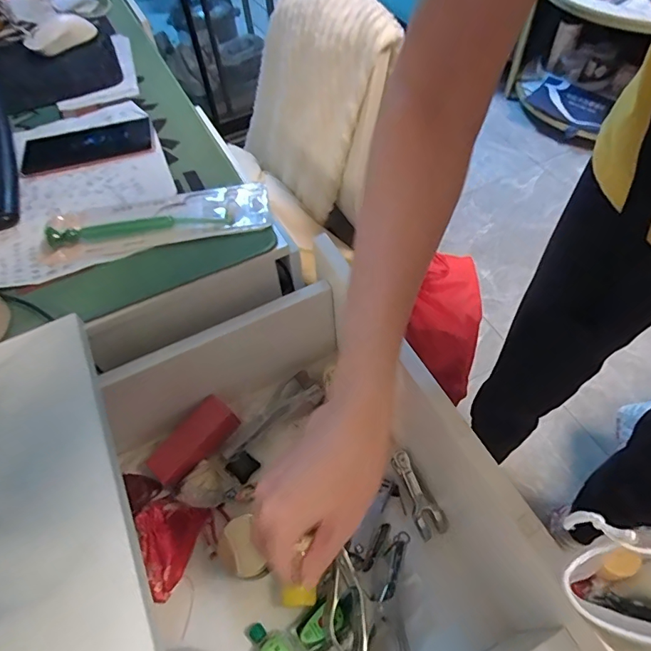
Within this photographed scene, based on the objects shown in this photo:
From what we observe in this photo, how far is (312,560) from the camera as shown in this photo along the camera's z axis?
290mm

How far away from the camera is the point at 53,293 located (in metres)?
0.44

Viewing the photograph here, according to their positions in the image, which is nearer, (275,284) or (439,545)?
(439,545)

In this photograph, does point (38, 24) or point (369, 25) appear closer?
point (369, 25)

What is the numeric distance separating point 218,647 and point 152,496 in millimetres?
151

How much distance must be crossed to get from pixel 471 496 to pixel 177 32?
2.04 m

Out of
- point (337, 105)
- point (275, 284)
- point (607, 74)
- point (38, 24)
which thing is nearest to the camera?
point (275, 284)

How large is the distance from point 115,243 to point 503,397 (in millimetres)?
528

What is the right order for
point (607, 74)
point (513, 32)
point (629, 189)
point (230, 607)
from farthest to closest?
1. point (607, 74)
2. point (230, 607)
3. point (629, 189)
4. point (513, 32)

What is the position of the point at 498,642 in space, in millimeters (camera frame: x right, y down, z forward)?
(145, 265, 381)

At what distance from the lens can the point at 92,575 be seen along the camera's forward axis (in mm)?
284

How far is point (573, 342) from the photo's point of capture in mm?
591

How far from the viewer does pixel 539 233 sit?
1.52 m

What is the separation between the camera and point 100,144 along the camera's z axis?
56.8cm

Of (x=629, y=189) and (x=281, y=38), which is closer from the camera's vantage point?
(x=629, y=189)

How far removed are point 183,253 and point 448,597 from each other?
405 millimetres

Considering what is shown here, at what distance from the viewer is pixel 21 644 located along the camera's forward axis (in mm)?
258

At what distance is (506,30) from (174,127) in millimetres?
453

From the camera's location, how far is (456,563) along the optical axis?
0.42 metres

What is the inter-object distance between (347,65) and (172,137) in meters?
0.24

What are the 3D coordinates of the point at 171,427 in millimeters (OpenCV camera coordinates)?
(-171, 113, 506)

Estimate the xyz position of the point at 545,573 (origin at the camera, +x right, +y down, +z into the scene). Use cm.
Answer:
(19.2, 21.7, 39.9)

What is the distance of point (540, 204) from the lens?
164.0cm
